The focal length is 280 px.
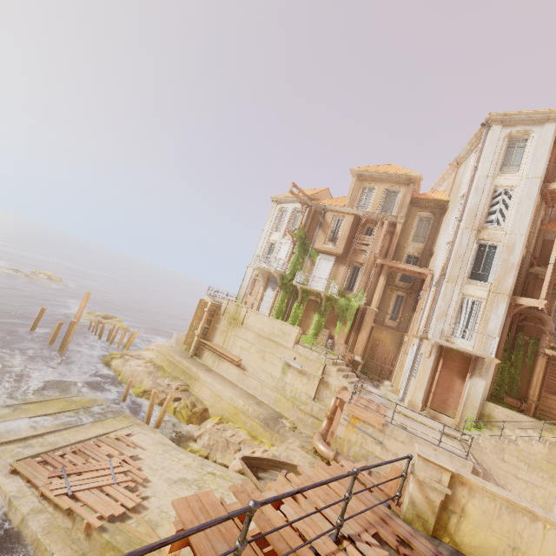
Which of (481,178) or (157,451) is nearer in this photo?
(157,451)

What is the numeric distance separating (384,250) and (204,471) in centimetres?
2051

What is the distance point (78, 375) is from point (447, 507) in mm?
25752

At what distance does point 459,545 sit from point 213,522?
493cm

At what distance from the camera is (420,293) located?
23.4 m

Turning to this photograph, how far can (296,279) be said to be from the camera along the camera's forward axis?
25141mm

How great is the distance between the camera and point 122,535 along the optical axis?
8.73m

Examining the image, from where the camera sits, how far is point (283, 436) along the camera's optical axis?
637 inches

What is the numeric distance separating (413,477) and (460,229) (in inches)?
723

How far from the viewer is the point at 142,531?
9.09 m

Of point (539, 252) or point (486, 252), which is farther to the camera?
point (539, 252)

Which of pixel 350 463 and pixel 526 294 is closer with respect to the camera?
pixel 350 463

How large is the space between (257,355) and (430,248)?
1735 centimetres

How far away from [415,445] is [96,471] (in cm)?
1256

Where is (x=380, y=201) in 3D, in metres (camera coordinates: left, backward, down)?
(-9.31, -25.36, -6.93)

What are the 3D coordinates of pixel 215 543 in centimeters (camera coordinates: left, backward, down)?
(70, -308, 294)

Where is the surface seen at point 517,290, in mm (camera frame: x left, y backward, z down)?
(-15900, -18469, 837)

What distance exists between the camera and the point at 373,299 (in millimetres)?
23422

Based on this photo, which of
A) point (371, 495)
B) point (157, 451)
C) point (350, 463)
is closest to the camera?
point (371, 495)

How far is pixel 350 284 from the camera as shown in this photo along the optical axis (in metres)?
25.2

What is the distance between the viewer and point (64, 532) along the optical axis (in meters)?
8.92

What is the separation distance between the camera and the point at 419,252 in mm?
24734

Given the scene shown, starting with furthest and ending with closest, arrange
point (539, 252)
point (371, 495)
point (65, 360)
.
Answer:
point (65, 360) > point (539, 252) > point (371, 495)
